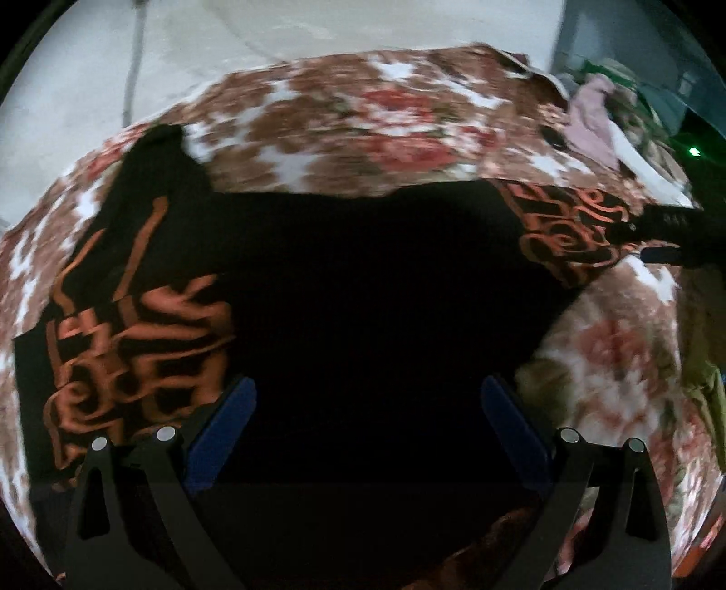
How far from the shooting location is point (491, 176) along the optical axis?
36.5 centimetres

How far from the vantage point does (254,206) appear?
258 millimetres

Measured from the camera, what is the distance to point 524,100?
53.8 centimetres

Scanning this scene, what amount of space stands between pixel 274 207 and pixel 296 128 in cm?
25.7

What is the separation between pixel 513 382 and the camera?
7.69 inches

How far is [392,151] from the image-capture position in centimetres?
37.9

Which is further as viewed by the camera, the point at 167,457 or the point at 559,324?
the point at 559,324

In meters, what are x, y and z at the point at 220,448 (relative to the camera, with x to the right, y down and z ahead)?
(-0.051, 0.051, 0.076)

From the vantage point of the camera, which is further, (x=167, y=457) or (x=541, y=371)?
(x=541, y=371)

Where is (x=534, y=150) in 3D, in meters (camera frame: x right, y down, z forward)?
(0.346, -0.311, 0.443)

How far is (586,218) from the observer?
0.334 metres

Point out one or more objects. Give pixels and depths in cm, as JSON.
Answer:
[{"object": "floral bedspread", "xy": [409, 114], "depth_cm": 45.1}, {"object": "black garment", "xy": [363, 295], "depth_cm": 22.6}]

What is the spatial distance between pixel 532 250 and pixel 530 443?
270 mm

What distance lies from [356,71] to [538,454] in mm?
700

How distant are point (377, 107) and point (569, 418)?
57.3 centimetres

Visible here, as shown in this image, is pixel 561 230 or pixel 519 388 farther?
pixel 561 230

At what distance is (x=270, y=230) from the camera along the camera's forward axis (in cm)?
24.7

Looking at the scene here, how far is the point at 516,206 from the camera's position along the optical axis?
0.318 m
